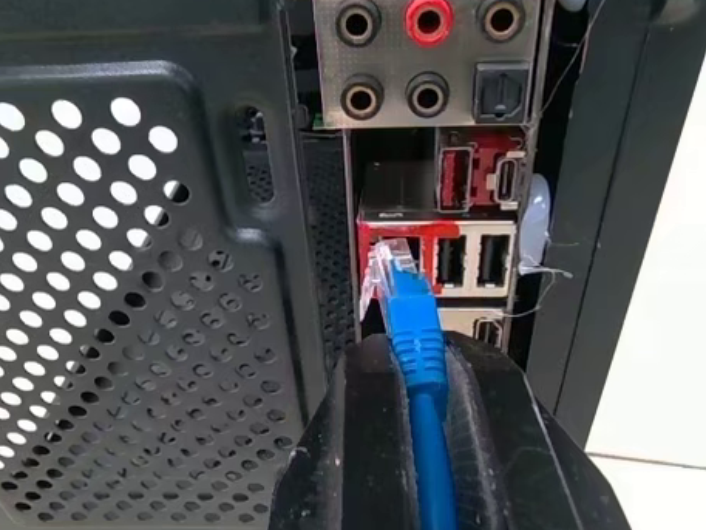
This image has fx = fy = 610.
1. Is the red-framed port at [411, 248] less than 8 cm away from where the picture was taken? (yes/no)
no
